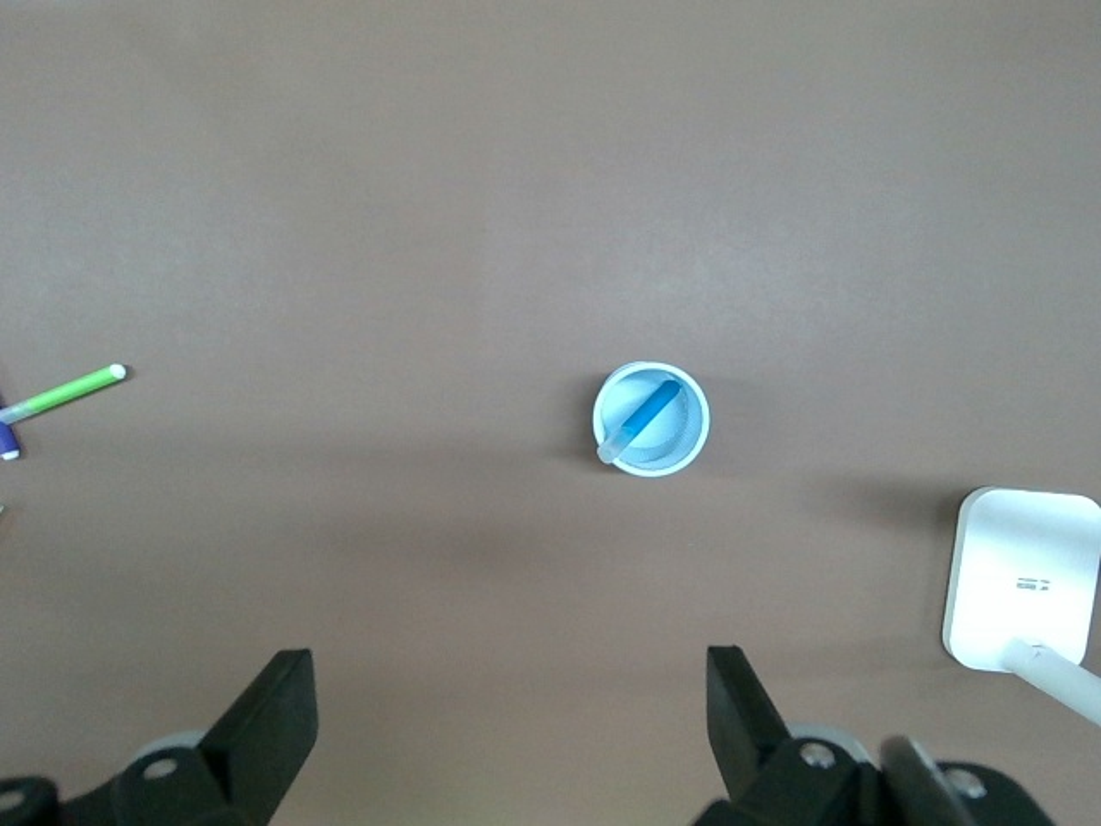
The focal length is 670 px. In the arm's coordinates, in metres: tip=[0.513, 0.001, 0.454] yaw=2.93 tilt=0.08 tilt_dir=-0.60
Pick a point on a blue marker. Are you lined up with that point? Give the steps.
Blue marker: at (613, 446)
Going straight down, the gripper lands at: (577, 438)
Error right in the picture: about 0.032 m
Error up in the picture: about 0.003 m
Picture right, in the arm's axes = (cos(yaw), sin(yaw)) = (cos(2.93), sin(2.93)) = (-0.978, 0.210)
Picture up, in the arm's axes = (-sin(yaw), cos(yaw)) = (-0.210, -0.978)
Move = error right * picture right + error up * picture up = 0.032 * (-0.978, 0.210) + 0.003 * (-0.210, -0.978) = (-0.032, 0.004) m
New position = tip + move = (0.513, 0.001) + (-0.032, 0.004) = (0.481, 0.005) m
Length of the move = sqrt((-0.032)^2 + 0.004^2) = 0.032 m
Lined up (within 0.02 m)? 0.032 >= 0.02, so no
